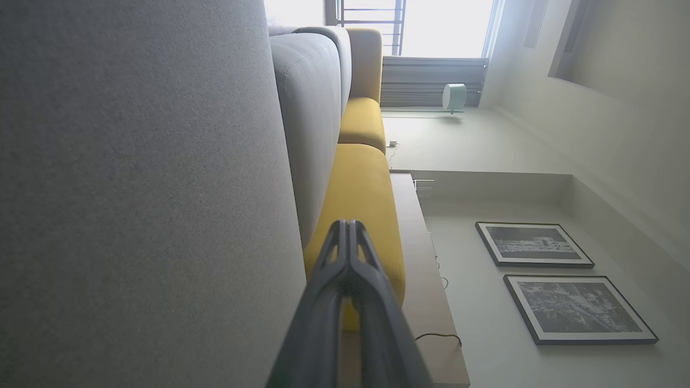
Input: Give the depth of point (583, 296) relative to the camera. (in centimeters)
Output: ~147 cm
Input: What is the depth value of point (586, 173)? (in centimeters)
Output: ~202 cm
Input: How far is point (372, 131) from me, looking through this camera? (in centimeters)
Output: ~180 cm
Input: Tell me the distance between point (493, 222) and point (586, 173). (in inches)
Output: ~34 in
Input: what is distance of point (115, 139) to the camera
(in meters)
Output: ~0.14 m
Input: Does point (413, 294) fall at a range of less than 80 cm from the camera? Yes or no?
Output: no
